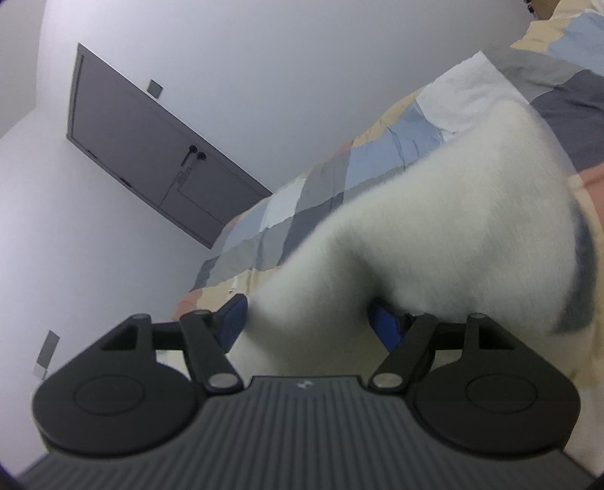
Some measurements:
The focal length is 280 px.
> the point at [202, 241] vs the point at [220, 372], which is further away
point at [202, 241]
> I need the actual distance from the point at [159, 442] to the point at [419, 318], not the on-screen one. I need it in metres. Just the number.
0.087
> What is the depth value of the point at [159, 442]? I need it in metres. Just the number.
0.037
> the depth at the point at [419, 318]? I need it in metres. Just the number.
0.092
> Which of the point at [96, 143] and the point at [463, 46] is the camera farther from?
point at [96, 143]
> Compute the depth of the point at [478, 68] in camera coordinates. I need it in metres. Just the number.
0.399
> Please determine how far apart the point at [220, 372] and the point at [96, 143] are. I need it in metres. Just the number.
2.478
